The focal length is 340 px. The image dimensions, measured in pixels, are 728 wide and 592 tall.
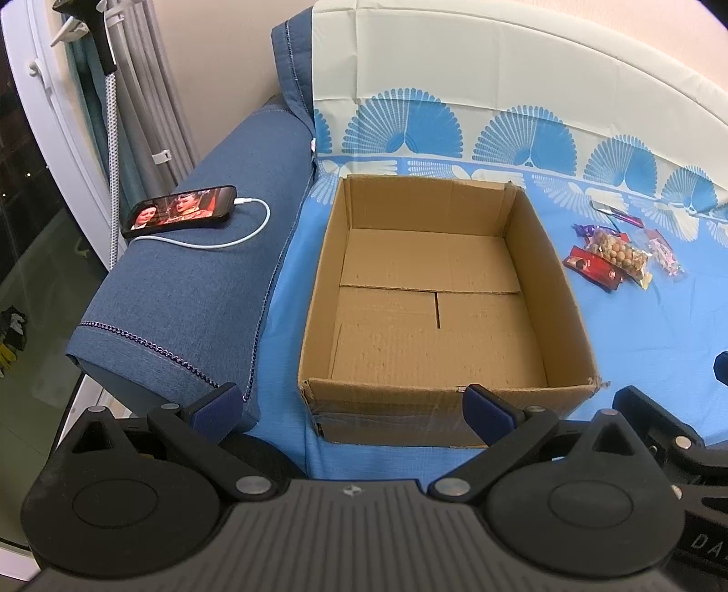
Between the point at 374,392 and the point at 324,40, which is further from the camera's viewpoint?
the point at 324,40

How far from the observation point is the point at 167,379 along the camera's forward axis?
27.7 cm

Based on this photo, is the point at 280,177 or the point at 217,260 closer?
the point at 217,260

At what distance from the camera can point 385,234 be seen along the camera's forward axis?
0.544 metres

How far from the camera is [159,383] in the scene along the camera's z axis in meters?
0.272

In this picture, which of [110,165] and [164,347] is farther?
[110,165]

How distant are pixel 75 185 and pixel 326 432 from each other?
104.3cm

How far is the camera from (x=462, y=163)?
2.314 ft

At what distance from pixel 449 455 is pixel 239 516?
1.121 feet

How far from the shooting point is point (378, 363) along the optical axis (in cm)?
39.5

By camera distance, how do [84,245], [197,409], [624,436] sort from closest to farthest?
[624,436] < [197,409] < [84,245]

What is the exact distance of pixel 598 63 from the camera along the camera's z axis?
1.553 feet

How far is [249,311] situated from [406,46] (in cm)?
61.5

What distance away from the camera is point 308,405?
0.296 metres

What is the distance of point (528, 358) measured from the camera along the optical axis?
385 mm

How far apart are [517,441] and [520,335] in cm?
37.7

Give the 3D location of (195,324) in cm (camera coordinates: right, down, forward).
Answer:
(-16.4, 2.1, 31.9)

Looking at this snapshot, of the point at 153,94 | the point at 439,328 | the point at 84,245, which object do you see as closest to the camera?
the point at 439,328

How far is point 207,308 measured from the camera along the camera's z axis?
33.7 centimetres

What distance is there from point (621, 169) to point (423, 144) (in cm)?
54.1

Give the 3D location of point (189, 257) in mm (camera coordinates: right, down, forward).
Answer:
(-190, -53, 352)

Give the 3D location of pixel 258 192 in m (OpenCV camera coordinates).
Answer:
(-0.142, -0.164, 0.465)

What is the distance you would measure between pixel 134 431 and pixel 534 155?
2.794ft
